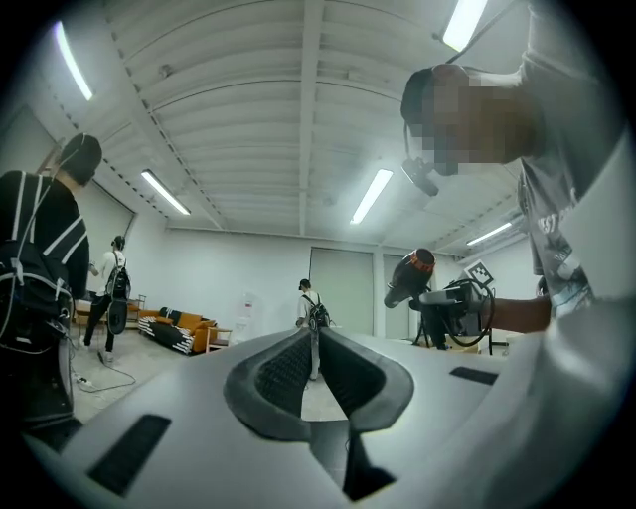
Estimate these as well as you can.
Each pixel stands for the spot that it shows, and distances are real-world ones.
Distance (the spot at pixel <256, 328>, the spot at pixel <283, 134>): 3.2m.
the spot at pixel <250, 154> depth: 1.6m.
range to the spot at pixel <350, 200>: 2.3m.
